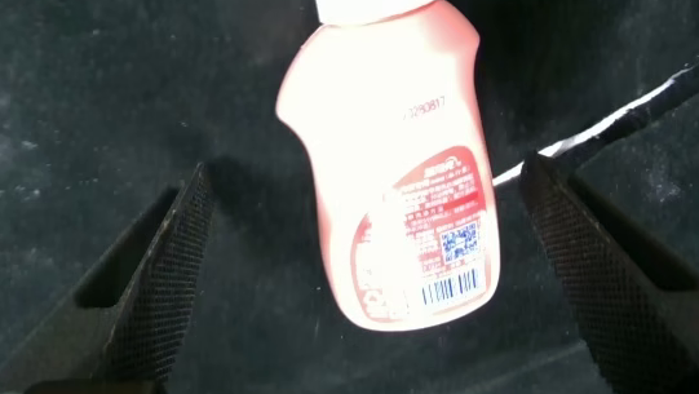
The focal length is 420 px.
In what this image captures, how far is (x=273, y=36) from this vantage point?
106mm

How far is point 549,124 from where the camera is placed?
5.11 inches

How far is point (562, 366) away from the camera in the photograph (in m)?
0.195

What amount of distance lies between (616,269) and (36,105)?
14.4cm

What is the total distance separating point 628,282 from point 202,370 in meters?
0.153

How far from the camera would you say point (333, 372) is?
7.00 inches

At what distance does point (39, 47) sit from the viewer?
0.101 m

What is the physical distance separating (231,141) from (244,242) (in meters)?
0.036

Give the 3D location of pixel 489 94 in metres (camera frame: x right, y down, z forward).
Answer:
(0.041, -0.030, 0.123)

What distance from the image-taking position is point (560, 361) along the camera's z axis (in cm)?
19.3

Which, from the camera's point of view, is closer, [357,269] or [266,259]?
[357,269]

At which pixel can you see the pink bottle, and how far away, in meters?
[389, 168], 0.099 meters

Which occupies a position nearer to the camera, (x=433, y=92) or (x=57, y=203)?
(x=433, y=92)

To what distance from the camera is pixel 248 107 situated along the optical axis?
11.5cm

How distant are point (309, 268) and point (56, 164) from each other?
85 millimetres

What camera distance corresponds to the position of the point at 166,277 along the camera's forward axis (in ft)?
0.286

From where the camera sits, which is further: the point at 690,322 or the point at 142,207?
the point at 142,207

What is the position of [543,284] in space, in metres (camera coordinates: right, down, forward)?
(0.076, 0.034, 0.166)
